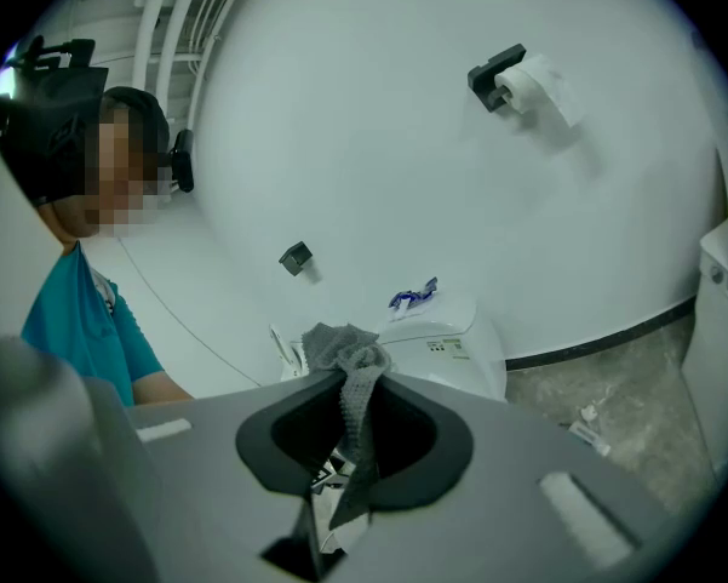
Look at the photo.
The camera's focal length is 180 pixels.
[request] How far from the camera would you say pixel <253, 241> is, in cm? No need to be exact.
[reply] About 125 centimeters from the camera.
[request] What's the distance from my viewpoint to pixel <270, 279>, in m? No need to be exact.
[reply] Roughly 1.43 meters.
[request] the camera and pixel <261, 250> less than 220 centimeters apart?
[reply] yes
